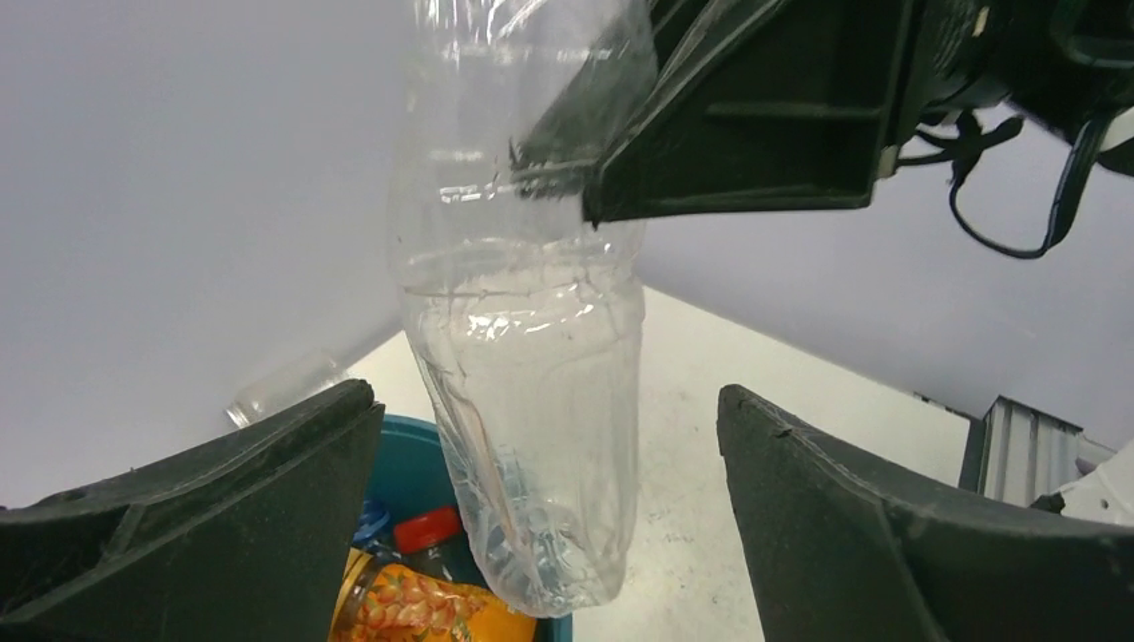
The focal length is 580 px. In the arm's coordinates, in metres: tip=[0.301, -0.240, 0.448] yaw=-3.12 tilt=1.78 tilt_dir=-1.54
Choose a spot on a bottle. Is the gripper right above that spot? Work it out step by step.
Bottle: at (522, 288)
Spot straight below the gripper: (544, 393)
Gap right in the image ~ -0.006 m
Gap up in the image ~ -0.001 m
Image right, in the arm's axes = (cos(yaw), sin(yaw)) = (cos(-3.12), sin(-3.12)) = (-1.000, -0.022)
Image up, in the arm's axes = (-sin(yaw), cos(yaw)) = (0.022, -1.000)
Move = gap right * image right + gap up * image up = -0.006 * (-1.000, -0.022) + (-0.001) * (0.022, -1.000) = (0.006, 0.001) m
Goal = tip + move = (0.301, -0.240) + (0.006, 0.001) = (0.307, -0.239) m
Distance to move = sqrt(0.006**2 + 0.001**2) = 0.006 m
Lined up (within 0.02 m)? 0.006 < 0.02, so yes
